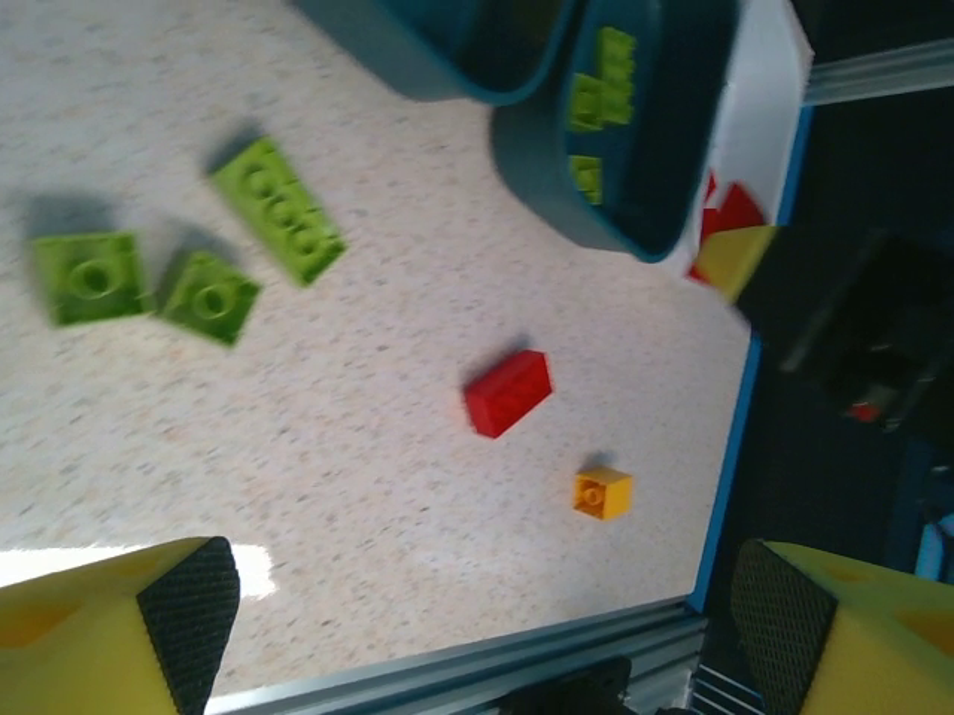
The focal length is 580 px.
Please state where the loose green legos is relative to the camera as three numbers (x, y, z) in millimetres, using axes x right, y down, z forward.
(-90, -67, 264)
